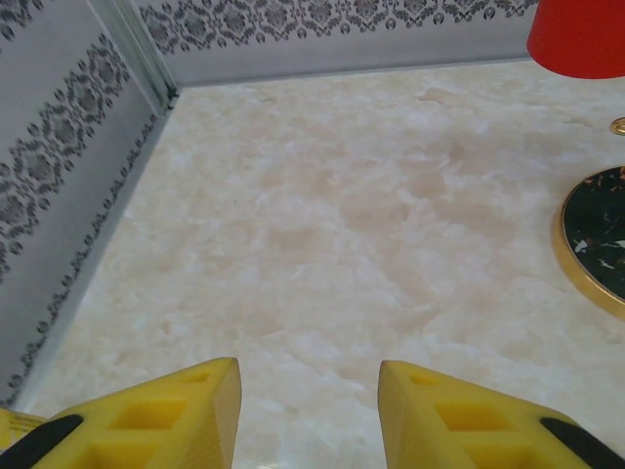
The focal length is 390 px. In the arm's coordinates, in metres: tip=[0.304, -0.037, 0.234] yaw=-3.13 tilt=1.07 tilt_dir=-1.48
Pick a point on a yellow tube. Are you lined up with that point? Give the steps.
Yellow tube: at (16, 424)
Where the gripper would land if lowered vertically: (353, 462)
Offset right in the picture ≈ -0.231 m
Offset up in the picture ≈ 0.020 m
Picture right, in the arm's axes = (cos(yaw), sin(yaw)) = (cos(-3.13), sin(-3.13)) = (-1.000, -0.012)
Picture up, in the arm's axes = (-sin(yaw), cos(yaw)) = (0.012, -1.000)
Move = offset right × picture right + offset up × picture up = -0.231 × (-1.000, -0.012) + 0.020 × (0.012, -1.000) = (0.231, -0.017) m
Target = tip + move = (0.304, -0.037) + (0.231, -0.017) = (0.535, -0.054) m
Length of the move = √(0.231² + (-0.017)²) = 0.232 m
Lined up (within 0.02 m)? 0.232 ≥ 0.02, so no
